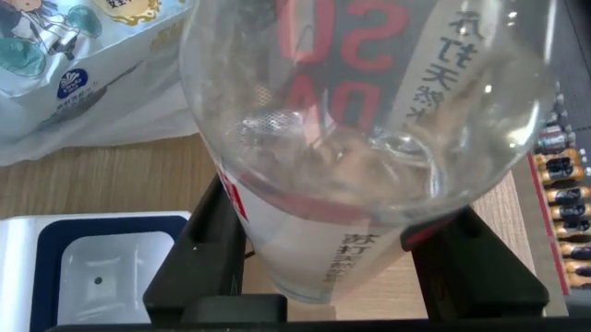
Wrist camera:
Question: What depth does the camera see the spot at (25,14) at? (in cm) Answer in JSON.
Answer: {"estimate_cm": 15.9}

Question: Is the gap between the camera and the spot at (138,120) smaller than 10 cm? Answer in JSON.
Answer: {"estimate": false}

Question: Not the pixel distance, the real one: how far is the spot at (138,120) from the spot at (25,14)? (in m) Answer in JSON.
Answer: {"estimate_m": 0.104}

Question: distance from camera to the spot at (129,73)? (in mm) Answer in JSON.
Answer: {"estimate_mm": 211}

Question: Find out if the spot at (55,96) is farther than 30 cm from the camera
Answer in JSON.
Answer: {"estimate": false}

